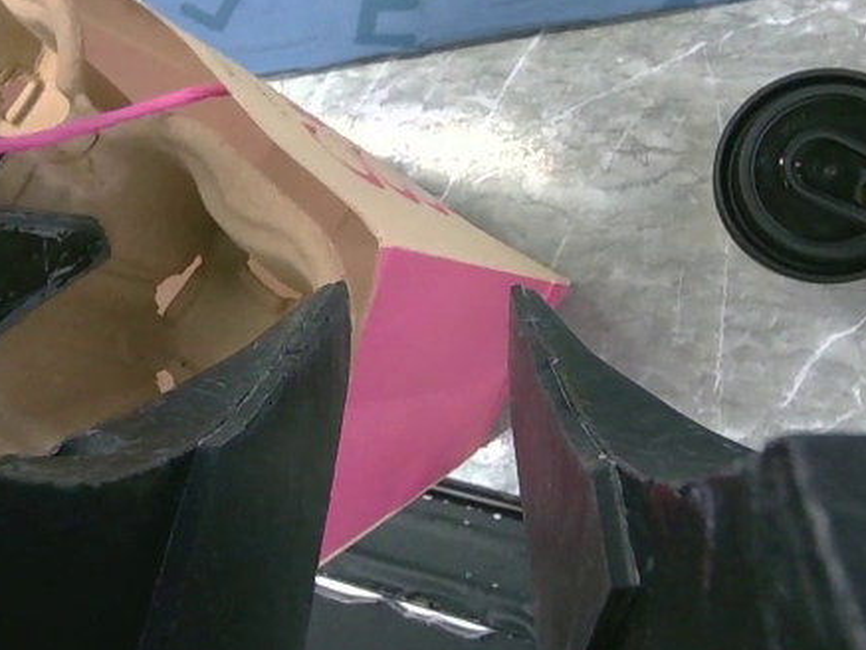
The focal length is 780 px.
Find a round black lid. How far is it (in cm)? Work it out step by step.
Position in the image: (827, 159)
Opposite edges: (829, 70), (829, 282)
Size in the image = 282 - 70 = 212 px
Physical size ≈ 8.8 cm
Distance from the camera = focal length × physical size / size in the image = 780 × 8.8 / 212 = 32.4 cm
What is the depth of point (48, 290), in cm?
20.1
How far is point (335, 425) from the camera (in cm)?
13.5
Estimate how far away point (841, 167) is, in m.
0.31
